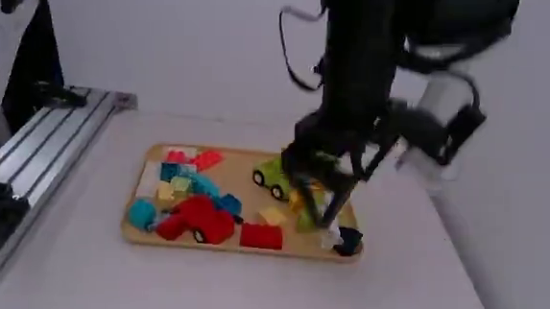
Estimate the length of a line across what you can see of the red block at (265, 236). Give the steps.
Actual span ≈ 6.3 cm
Opposite edges: (241, 234), (282, 238)
Span in the image = √((282 - 241)² + (238 - 234)²) = 41 px
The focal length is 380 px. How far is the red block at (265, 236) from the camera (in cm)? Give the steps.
Depth = focal length · actual span / span in the image = 380 · 6.3 / 41 = 58.4 cm
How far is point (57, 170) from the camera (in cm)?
61.8
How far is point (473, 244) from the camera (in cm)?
62.2
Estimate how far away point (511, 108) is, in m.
0.575
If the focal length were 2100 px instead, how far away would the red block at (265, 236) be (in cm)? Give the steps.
Depth = focal length · actual span / span in the image = 2100 · 6.3 / 41 = 322.7 cm
